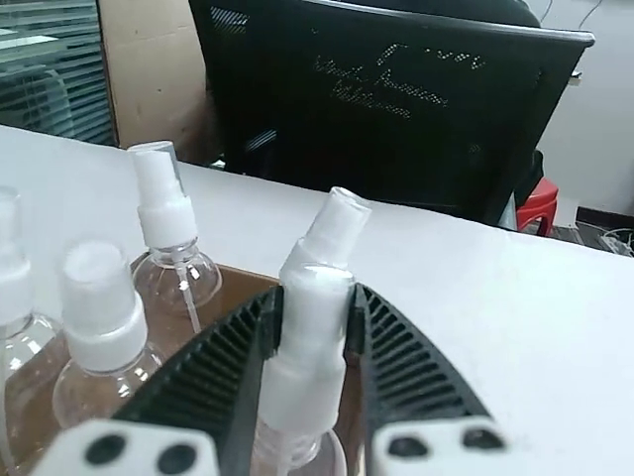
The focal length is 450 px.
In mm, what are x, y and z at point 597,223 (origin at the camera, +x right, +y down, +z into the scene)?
(1221, -67, 2039)

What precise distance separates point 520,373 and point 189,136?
1649 mm

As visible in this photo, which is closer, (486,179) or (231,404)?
(231,404)

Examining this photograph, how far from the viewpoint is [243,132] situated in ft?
2.08

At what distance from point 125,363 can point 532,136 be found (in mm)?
558

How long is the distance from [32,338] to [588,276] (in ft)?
1.43

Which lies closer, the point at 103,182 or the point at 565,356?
the point at 565,356

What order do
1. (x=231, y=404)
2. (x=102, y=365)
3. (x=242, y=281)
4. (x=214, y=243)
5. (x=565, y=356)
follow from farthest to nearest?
(x=214, y=243)
(x=565, y=356)
(x=242, y=281)
(x=102, y=365)
(x=231, y=404)

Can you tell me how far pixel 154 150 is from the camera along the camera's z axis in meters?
0.17

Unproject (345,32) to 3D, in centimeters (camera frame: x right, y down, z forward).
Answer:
(1.8, -22.6, 49.1)

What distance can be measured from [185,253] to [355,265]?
21.4 centimetres

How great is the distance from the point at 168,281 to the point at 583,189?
2.21 metres

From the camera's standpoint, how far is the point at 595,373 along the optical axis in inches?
12.20

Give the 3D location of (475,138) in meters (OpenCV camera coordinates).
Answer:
(0.187, -0.128, 0.573)

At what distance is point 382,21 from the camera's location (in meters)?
0.48

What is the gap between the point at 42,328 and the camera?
0.498ft

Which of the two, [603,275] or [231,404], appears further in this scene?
[603,275]

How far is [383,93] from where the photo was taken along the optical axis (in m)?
0.54

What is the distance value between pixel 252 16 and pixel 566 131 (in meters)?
1.83

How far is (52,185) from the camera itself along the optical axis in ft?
1.44

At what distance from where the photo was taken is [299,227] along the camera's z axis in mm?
432

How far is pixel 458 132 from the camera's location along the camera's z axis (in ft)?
1.86

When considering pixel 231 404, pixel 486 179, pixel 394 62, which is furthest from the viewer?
pixel 486 179
